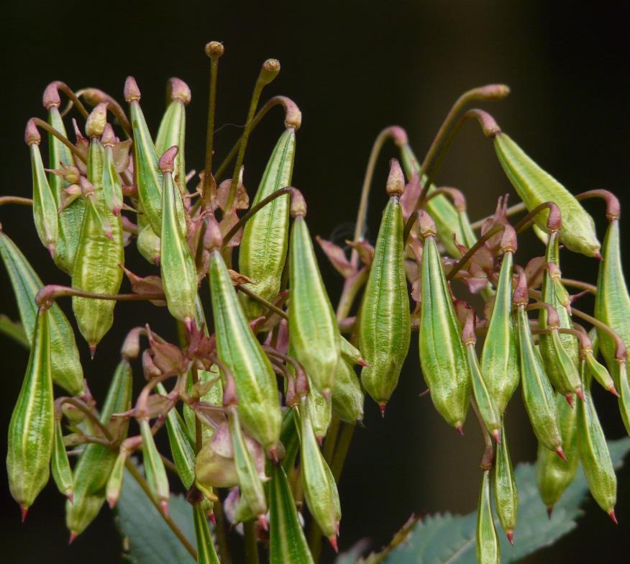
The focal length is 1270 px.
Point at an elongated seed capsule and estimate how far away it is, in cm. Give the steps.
Pixel: (386, 301)
Edge pixels: (382, 409), (397, 161)
Apparent size = sqrt((397 - 382)^2 + (409 - 161)^2) = 248 px
Actual size ≈ 2.9 cm
Distance from the camera = focal length * actual size / apparent size = 1270 * 2.9 / 248 = 14.9 cm
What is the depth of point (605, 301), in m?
0.154
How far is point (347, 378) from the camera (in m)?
0.151
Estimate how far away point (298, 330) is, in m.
0.137
